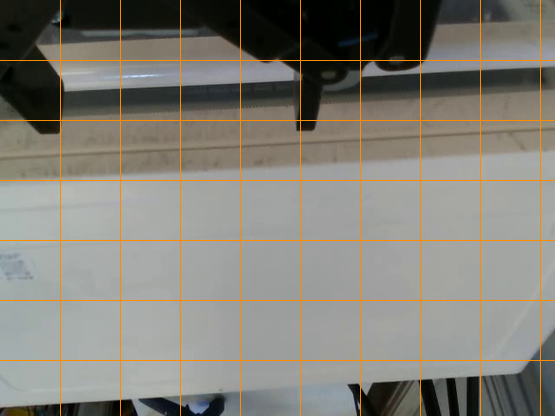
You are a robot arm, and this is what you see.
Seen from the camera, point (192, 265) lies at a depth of 13.1 in.
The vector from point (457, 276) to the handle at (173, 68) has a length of 9.3 in.
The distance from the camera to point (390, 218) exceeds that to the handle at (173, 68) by 2.5 in.
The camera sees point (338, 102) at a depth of 11.7 in.
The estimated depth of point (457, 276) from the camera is 14.2 in.
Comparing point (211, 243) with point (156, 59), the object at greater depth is point (211, 243).
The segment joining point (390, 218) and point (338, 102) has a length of 2.9 in.
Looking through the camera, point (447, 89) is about 11.9 in away.
